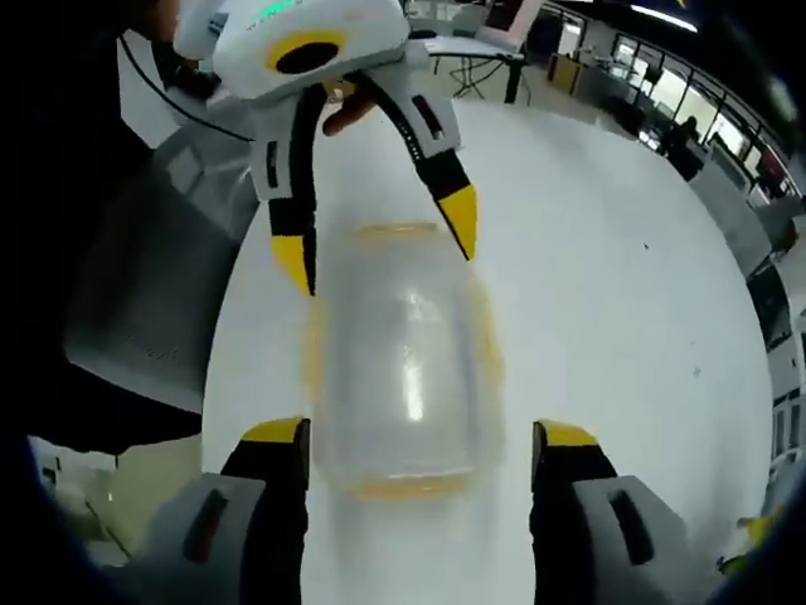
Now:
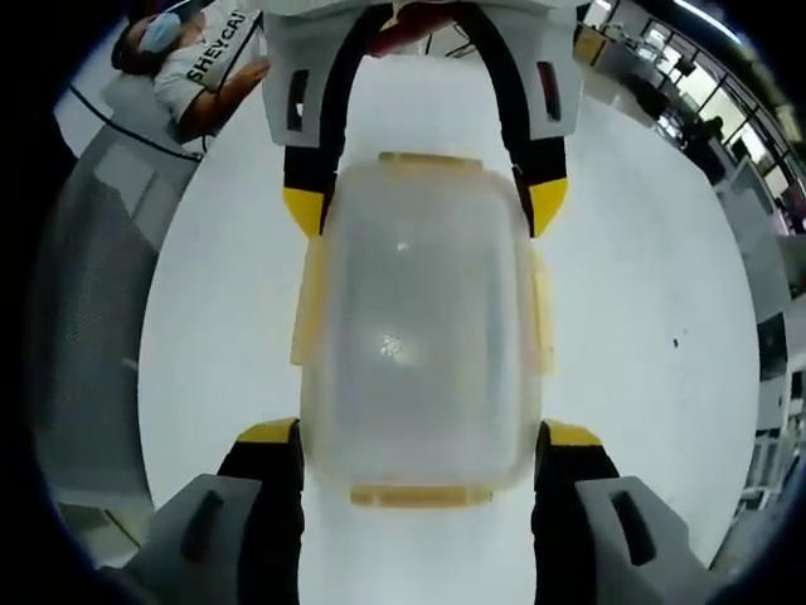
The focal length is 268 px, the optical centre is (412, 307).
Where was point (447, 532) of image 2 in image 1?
[524, 346]
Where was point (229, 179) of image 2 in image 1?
[325, 160]
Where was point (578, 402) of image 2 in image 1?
[582, 263]
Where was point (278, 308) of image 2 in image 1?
[385, 214]
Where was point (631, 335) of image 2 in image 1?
[607, 236]
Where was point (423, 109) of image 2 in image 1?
hidden
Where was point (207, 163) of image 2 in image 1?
hidden
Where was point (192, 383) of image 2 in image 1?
hidden
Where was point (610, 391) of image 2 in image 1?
[602, 262]
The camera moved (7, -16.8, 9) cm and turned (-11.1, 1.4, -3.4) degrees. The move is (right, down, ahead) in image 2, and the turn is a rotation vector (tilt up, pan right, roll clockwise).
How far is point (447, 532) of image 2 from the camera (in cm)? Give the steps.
In image 1: (524, 346)
Lens distortion: too large to triangulate
Estimated depth ≈ 14.3 cm
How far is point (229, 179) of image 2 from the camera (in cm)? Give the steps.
In image 1: (325, 160)
Lens distortion: too large to triangulate
Estimated depth ≈ 21.9 cm
